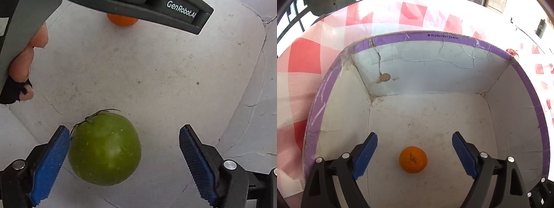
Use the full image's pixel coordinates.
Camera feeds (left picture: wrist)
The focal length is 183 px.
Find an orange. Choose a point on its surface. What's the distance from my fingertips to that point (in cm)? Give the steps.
Where the fingertips would meet: pixel (126, 133), depth ≈ 12.9 cm
Orange: pixel (121, 20), depth ≈ 19.9 cm
Forward = object depth - fingertip depth = 19.9 - 12.9 = 7.0 cm
Right of the fingertips ≈ -0.5 cm
Down from the fingertips ≈ -10.7 cm
Total distance = sqrt(forward^2 + right^2 + down^2) = sqrt(7.0^2 + (-0.5)^2 + (-10.7)^2) = 12.8 cm
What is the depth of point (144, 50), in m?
0.199
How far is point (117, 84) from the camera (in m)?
0.192
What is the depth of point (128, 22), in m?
0.202
